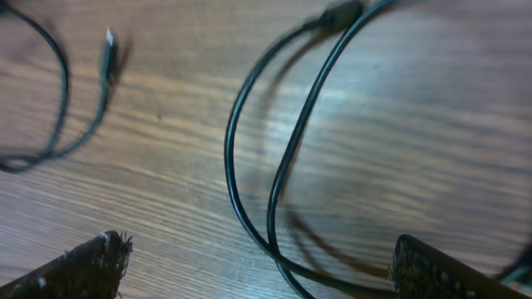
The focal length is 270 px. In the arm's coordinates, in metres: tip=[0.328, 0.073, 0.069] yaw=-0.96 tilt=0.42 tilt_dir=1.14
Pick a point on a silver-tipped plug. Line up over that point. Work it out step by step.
Silver-tipped plug: at (109, 41)
Going straight down, the gripper lands at: (290, 196)
Error right in the image ≈ -0.133 m
Error up in the image ≈ 0.104 m
Image right, in the arm's axes = (cos(yaw), sin(yaw)) = (cos(-0.96), sin(-0.96)) = (0.574, -0.819)
Image up, in the arm's axes = (-sin(yaw), cos(yaw)) = (0.819, 0.574)
Move = error right × image right + error up × image up = -0.133 × (0.574, -0.819) + 0.104 × (0.819, 0.574) = (0.009, 0.169) m
Goal = tip + move = (0.328, 0.073) + (0.009, 0.169) = (0.337, 0.242) m
Length of the move = √(0.009² + 0.169²) = 0.169 m
Lined up already (within 0.02 m)? 0.169 ≥ 0.02, so no
